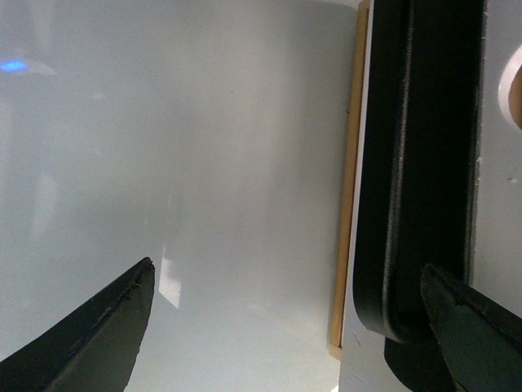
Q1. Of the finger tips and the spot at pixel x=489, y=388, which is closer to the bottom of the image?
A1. The spot at pixel x=489, y=388

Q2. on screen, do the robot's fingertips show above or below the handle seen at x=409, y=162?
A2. Below

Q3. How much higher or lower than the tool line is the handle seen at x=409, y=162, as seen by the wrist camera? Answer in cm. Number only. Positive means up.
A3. +3

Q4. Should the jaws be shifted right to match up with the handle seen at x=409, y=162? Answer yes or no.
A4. Yes

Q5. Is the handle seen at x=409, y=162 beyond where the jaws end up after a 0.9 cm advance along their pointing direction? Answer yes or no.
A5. Yes

